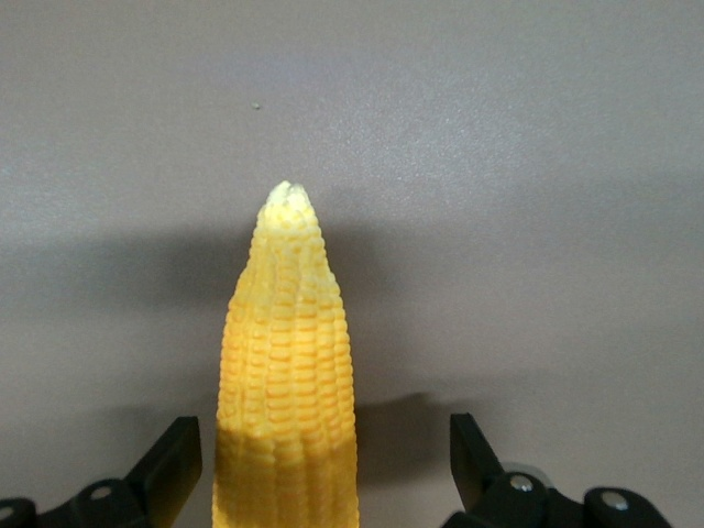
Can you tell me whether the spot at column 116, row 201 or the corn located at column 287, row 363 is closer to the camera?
corn located at column 287, row 363
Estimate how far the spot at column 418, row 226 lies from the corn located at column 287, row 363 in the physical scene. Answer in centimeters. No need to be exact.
7
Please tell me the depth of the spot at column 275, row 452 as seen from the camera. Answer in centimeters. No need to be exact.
12
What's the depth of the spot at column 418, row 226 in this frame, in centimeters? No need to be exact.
16
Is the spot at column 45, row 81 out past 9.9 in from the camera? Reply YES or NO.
NO
